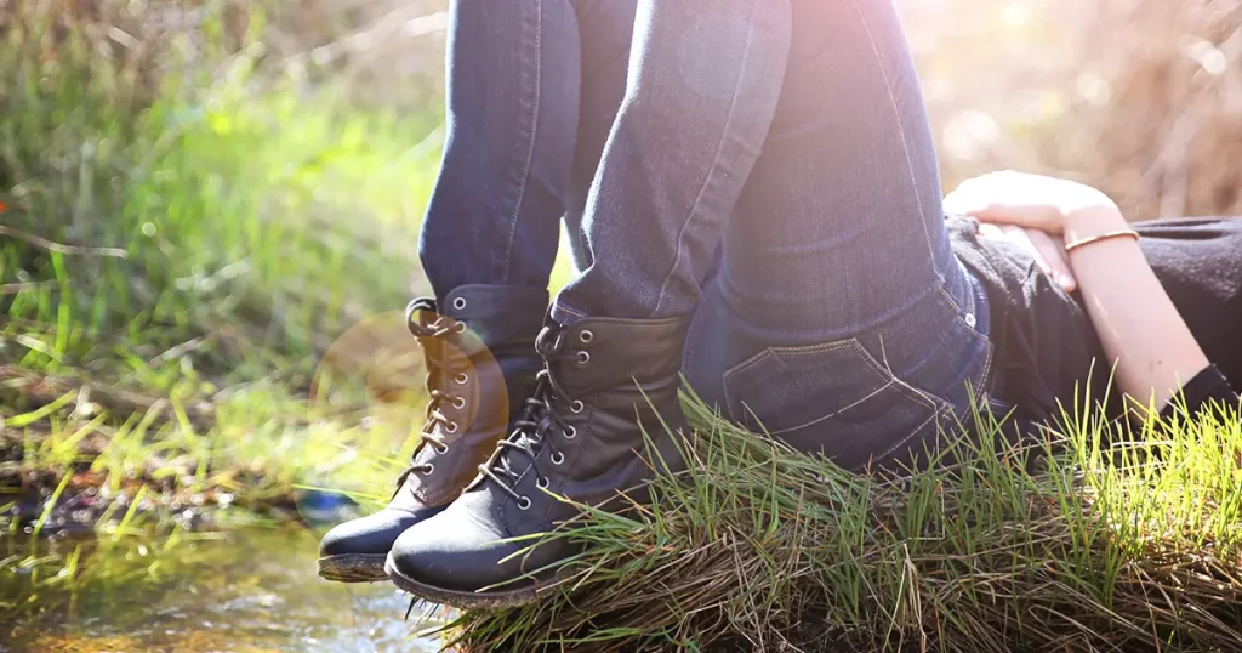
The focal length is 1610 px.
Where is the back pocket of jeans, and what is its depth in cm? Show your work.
Position in the image: (833, 403)
Edges: (724, 381), (950, 415)
Size in the image = √((950 − 724)² + (415 − 381)²) = 229 px
Physical size ≈ 18.6 cm
Depth = focal length × physical size ÷ size in the image = 1610 × 18.6 ÷ 229 = 130.8 cm
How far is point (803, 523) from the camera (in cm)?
124.5
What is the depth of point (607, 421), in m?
1.234
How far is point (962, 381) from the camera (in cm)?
131.8
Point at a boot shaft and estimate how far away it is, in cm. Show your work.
Position in the image: (471, 384)
Edges: (431, 505), (503, 287)
Size in the image = √((503 − 431)² + (505 − 287)²) = 230 px
Physical size ≈ 18.9 cm
Depth = focal length × physical size ÷ size in the image = 1610 × 18.9 ÷ 230 = 132.3 cm
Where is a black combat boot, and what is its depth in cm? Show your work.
Position in the image: (558, 463)
Edges: (433, 600), (682, 318)
Size in the image = √((682 − 433)² + (600 − 318)²) = 376 px
Physical size ≈ 28.5 cm
Depth = focal length × physical size ÷ size in the image = 1610 × 28.5 ÷ 376 = 122.0 cm
